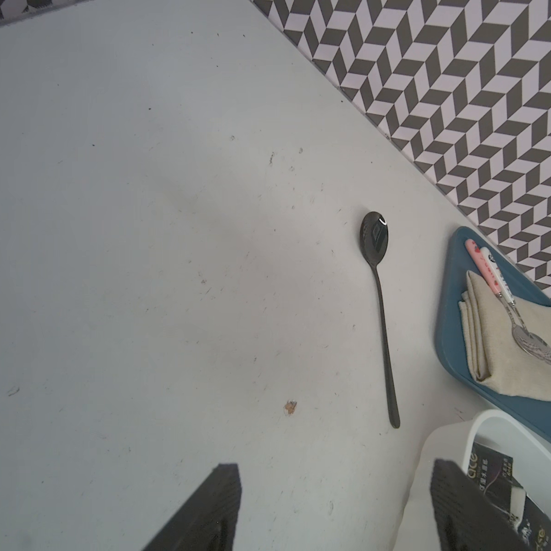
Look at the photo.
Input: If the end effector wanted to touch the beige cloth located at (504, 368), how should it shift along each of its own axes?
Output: Go 0.221 metres right, 0.152 metres down and 0.221 metres forward.
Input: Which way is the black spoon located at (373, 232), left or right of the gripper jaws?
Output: Pretty sure it's right.
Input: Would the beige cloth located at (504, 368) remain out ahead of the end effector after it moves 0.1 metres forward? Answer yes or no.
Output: yes
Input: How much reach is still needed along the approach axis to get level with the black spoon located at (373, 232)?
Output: About 0.275 metres.
